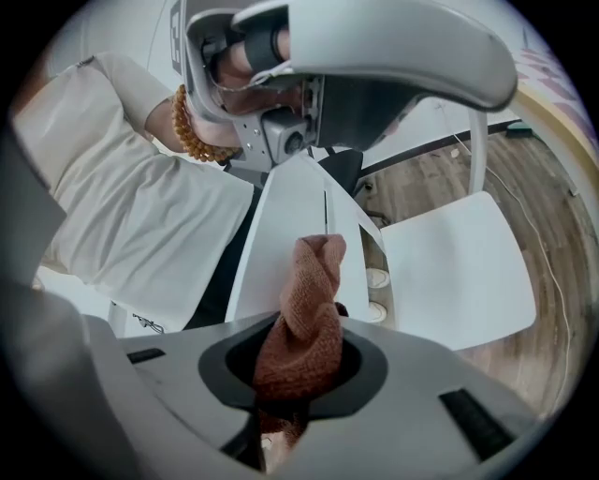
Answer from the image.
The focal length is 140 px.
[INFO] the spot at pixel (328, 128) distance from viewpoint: 8.7 cm
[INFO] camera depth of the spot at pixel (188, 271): 17.8 cm
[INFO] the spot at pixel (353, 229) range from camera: 28.1 cm
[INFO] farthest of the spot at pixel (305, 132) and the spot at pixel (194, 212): the spot at pixel (194, 212)
